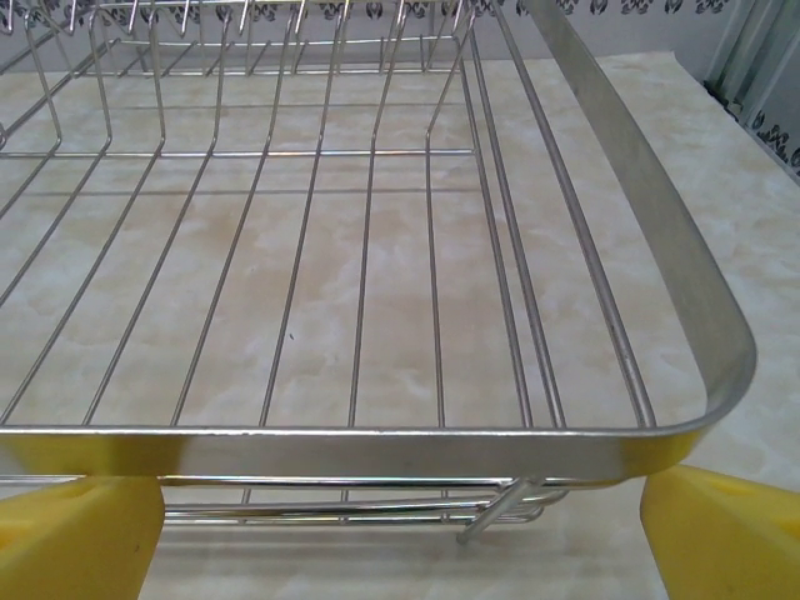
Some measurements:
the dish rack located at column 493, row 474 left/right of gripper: right
